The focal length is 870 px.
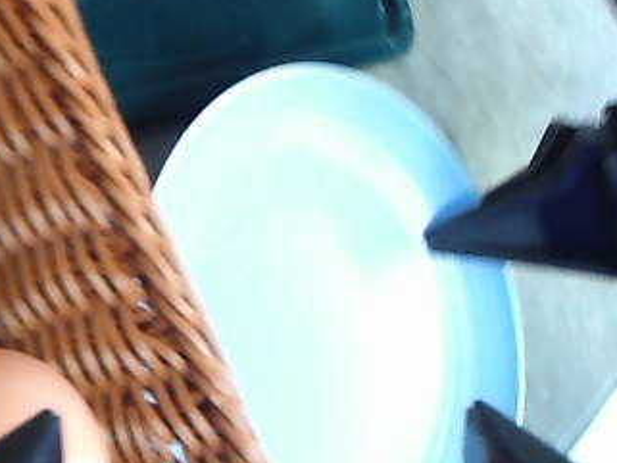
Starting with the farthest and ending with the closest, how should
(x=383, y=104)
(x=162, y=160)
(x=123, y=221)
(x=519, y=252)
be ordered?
1. (x=383, y=104)
2. (x=519, y=252)
3. (x=162, y=160)
4. (x=123, y=221)

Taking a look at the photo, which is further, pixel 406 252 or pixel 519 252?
pixel 406 252

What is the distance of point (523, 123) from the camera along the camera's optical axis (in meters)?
0.533

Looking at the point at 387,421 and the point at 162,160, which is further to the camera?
the point at 387,421

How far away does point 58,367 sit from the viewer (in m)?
0.226

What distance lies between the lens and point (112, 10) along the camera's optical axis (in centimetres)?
31.1

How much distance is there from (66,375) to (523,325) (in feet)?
0.987

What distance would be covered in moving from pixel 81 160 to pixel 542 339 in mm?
327

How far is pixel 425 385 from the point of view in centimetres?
38.8

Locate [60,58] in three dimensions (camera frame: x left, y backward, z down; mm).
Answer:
(61, -213, -43)

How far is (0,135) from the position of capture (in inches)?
8.70

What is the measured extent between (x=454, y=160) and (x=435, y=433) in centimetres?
12.0

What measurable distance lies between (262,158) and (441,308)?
12.0 cm

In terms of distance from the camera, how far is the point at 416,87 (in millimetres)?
455

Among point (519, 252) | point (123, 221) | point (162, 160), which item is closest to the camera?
point (123, 221)

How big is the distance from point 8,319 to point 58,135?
5.1cm

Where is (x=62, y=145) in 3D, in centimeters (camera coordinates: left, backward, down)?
(6.2, -21.7, -2.2)

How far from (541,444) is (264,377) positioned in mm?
214

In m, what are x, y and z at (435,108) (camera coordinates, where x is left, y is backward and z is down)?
(-0.067, -0.463, -0.065)

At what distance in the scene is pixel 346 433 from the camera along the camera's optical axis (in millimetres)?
344

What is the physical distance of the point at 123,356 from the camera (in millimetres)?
223

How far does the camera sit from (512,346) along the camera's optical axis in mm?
401
